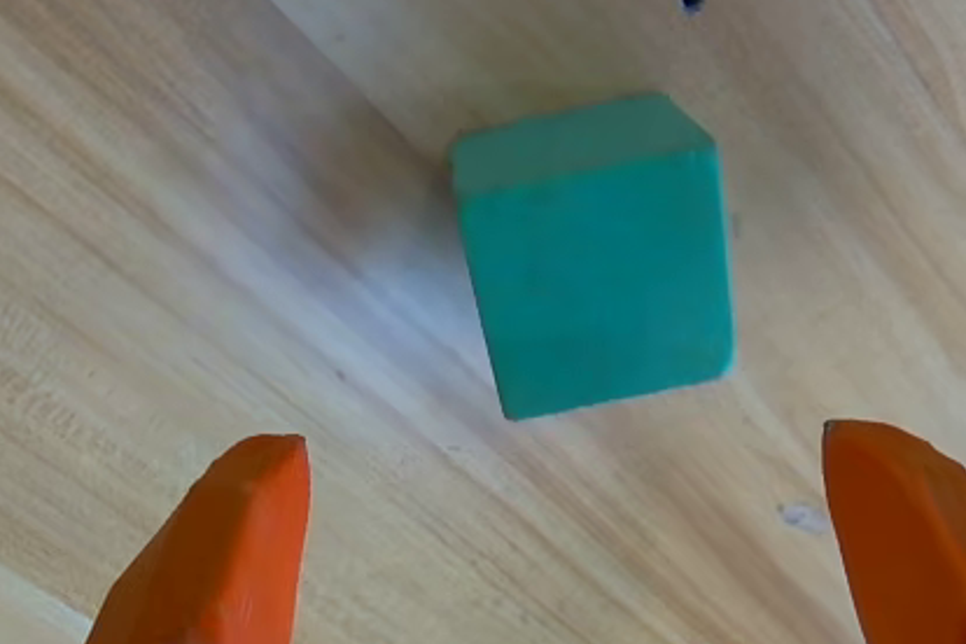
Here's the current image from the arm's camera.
What's the actual width across the green cube?
A: 2.4 centimeters
B: 1.5 centimeters
C: 4.0 centimeters
C
How far back from the lens is the green cube?
A: 3.5 centimeters
B: 14.2 centimeters
C: 7.1 centimeters
B
